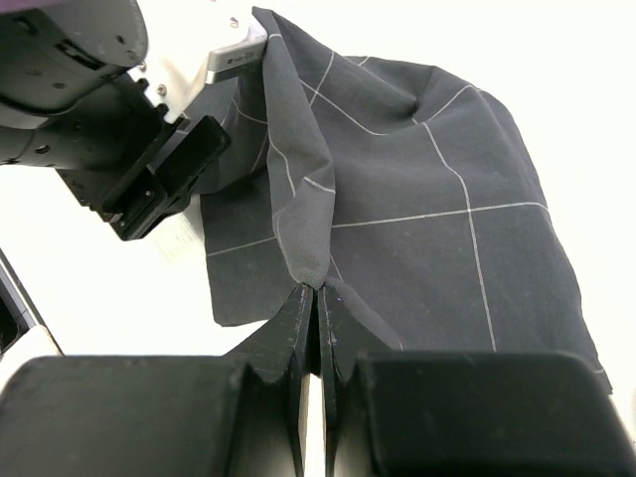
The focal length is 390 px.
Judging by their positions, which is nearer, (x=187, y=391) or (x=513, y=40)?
(x=187, y=391)

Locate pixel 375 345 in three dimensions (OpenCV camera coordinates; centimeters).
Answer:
(1.3, 2.4, 8.7)

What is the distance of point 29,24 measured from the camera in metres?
0.119

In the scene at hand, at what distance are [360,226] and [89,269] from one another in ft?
0.803

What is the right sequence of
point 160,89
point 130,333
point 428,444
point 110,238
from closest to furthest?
point 428,444 < point 160,89 < point 130,333 < point 110,238

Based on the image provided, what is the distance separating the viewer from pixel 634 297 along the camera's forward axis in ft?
0.844

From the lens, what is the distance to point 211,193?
0.328m

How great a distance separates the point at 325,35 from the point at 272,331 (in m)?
0.315

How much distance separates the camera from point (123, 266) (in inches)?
13.28

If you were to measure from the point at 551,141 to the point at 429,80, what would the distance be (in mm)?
100

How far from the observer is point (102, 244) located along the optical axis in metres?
0.346

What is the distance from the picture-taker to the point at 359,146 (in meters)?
0.278

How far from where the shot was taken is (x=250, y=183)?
1.054 ft

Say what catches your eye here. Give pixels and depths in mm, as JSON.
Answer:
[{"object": "mat", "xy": [447, 199], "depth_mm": 257}]

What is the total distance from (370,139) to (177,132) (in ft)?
0.429

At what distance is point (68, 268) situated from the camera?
348 millimetres

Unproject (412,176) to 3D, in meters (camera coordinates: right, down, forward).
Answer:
(0.067, -0.041, 0.266)

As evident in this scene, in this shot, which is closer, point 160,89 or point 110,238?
point 160,89
